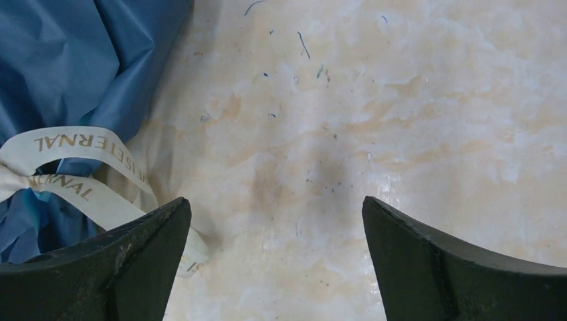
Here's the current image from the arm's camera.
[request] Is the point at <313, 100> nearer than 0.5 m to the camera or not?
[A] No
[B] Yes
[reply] [B] Yes
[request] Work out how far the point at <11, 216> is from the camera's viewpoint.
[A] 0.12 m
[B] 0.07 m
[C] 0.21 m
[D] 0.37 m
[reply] [C] 0.21 m
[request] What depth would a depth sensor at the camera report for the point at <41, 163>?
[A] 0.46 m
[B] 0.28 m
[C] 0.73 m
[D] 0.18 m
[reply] [D] 0.18 m
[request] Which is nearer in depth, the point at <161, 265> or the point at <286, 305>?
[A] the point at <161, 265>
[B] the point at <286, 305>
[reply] [A] the point at <161, 265>
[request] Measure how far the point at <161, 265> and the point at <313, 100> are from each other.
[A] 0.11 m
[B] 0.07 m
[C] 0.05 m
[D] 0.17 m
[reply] [D] 0.17 m
